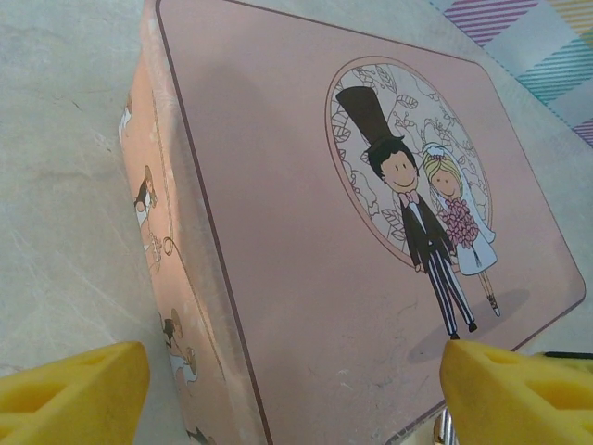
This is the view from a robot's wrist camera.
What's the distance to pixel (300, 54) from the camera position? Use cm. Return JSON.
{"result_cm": 15.6}

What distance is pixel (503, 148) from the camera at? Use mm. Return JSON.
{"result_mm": 233}

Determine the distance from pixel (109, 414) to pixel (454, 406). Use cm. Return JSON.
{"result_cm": 7.9}

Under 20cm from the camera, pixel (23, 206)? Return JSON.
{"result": true}

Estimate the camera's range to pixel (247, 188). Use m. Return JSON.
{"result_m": 0.121}

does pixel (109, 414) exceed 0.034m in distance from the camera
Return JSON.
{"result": true}

